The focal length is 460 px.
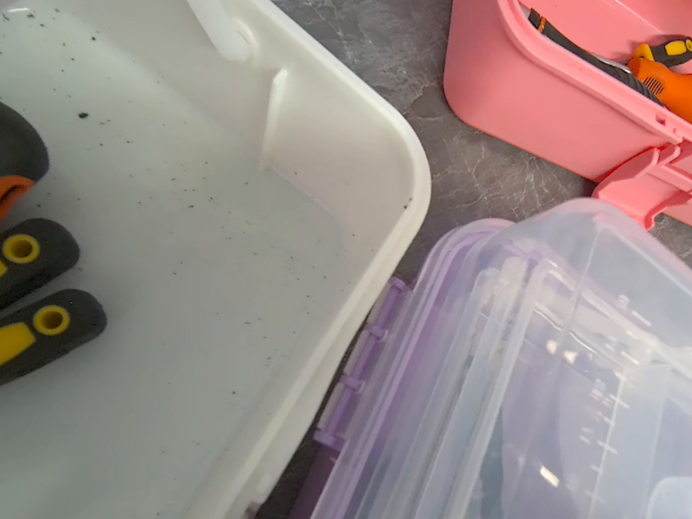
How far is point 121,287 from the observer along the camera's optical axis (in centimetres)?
19.0

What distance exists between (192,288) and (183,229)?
0.071 feet

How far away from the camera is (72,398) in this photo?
0.585ft

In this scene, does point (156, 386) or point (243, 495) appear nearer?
point (243, 495)

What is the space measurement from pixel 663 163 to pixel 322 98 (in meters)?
0.17

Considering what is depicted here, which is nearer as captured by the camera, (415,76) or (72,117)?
(72,117)

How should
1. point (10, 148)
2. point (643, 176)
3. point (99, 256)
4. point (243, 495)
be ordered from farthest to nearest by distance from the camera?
1. point (643, 176)
2. point (99, 256)
3. point (10, 148)
4. point (243, 495)

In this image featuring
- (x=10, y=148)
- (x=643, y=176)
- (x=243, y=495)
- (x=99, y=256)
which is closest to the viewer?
(x=243, y=495)

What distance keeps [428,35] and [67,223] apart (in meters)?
0.18

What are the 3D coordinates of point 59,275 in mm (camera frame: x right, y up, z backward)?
(-92, -7, -188)

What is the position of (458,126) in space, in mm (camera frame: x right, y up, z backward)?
(61, 66, -249)

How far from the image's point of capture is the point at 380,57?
0.25 m

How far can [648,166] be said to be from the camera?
216 millimetres

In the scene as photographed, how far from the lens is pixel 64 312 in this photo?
17.0cm

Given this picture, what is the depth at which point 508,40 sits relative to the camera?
0.620ft

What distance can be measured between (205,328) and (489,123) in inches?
6.29

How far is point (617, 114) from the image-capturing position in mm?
201

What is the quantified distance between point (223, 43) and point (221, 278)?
7.7cm

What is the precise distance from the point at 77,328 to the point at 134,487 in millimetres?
53

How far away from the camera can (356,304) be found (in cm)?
13.5

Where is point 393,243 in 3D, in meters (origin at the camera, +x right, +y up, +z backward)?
(0.015, 0.004, -0.142)

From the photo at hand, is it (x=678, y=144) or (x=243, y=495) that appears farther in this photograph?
(x=678, y=144)

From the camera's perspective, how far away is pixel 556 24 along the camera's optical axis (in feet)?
0.94
